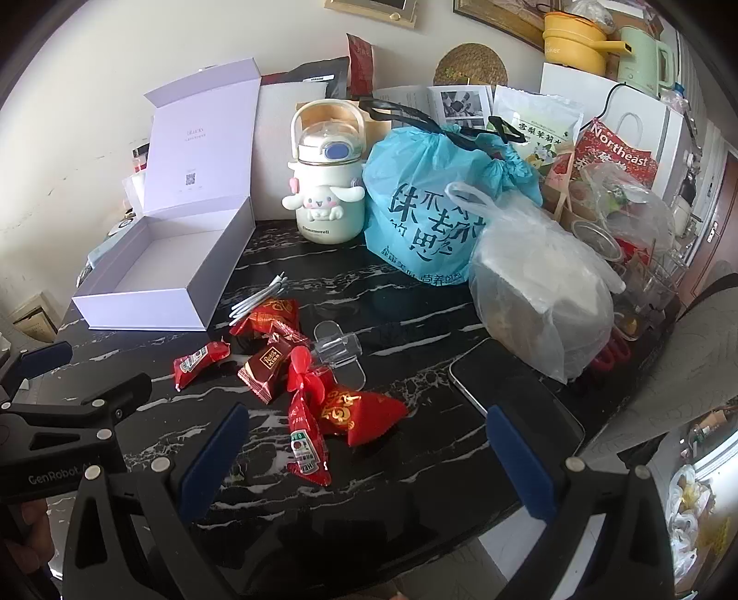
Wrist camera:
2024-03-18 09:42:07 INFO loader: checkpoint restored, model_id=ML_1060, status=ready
Looking at this photo, what's the depth of the surface at (421, 447) in mm? Answer: 201
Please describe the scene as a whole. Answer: A dark table with white veining holds several wrapped sweets, an open lilac box, a white bottle with a cartoon character, a bright blue bag, a translucent plastic bag and a dark smartphone. Further bags and household items are crowded at the back and right, near a pale wall. Black gripper parts with dark blue pads are visible in the foreground.
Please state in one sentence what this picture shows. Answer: The picture shows a cluttered dark marble-patterned table holding wrapped sweets, an open box, a bottle, bags and a phone, with gripper jaws in the foreground.
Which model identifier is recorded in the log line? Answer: ML_1060
Guess how far the brown candy @ (268, 369) is from the lens. (in mm) Answer: 229
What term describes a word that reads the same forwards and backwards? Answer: A palindrome.
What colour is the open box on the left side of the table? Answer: Pale lilac.
How far is the empty lilac box @ (152, 273) from where the picture was taken in mm? Answer: 338
